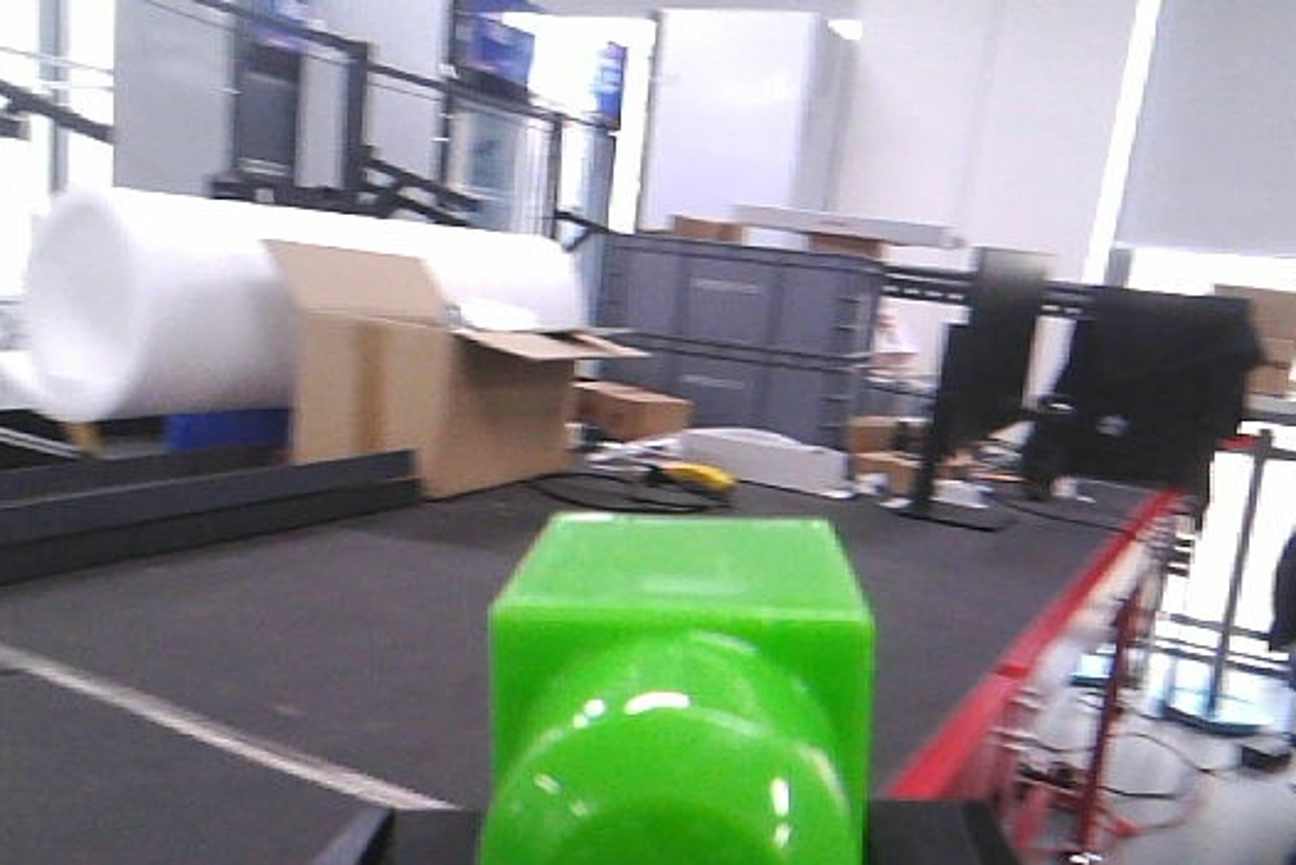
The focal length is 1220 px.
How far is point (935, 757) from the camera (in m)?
1.07
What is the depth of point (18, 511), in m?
1.21
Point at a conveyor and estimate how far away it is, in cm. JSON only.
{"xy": [163, 641], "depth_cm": 109.7}
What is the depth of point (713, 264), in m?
3.07
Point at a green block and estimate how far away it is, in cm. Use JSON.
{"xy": [676, 718], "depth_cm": 9.3}
